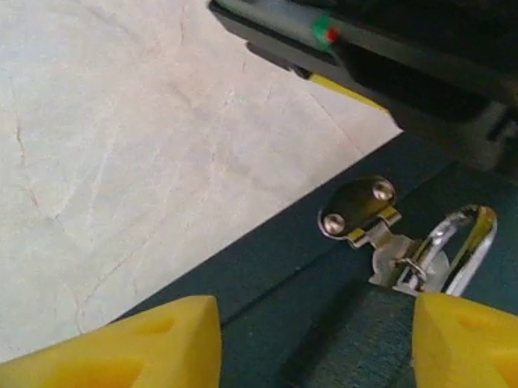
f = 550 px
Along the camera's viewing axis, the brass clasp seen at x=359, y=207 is 143mm out.
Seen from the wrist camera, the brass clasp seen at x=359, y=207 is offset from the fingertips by 12mm right.
